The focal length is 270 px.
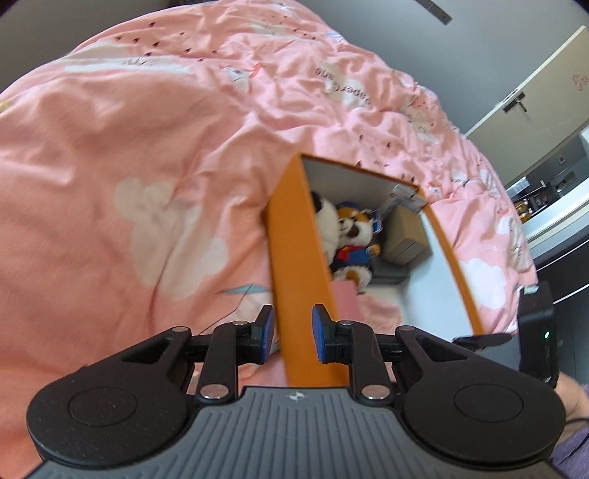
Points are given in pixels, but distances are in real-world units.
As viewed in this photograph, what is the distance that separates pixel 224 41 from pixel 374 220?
1.743 feet

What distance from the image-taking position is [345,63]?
0.61 m

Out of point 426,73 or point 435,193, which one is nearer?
point 435,193

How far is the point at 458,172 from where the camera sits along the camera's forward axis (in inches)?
31.11

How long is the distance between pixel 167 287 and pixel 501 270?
1.692 feet

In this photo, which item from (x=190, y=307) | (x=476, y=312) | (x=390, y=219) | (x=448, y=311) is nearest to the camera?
(x=190, y=307)

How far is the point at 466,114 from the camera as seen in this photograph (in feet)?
5.65

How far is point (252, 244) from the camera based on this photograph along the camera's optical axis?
321mm

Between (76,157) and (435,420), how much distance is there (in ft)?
0.95

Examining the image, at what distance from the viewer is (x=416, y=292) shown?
0.39m

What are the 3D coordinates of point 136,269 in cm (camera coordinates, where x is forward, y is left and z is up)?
(22.6, 14.8, -2.1)

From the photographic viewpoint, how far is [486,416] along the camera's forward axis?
44 mm

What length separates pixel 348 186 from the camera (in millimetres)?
353

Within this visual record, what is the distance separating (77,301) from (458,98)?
239.8 centimetres

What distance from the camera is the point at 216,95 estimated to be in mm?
323

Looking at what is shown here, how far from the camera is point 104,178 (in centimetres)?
21.9

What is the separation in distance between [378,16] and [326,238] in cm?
198.5

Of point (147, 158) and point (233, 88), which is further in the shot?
point (233, 88)

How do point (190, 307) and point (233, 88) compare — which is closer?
point (190, 307)

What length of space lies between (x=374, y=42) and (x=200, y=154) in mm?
1947

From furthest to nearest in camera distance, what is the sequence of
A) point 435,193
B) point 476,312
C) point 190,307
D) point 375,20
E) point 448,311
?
point 375,20, point 435,193, point 448,311, point 476,312, point 190,307

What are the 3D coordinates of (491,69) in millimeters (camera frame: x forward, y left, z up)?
(1347, -1484, 1344)

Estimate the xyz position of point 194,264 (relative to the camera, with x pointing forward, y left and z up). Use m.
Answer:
(0.275, 0.105, -0.018)
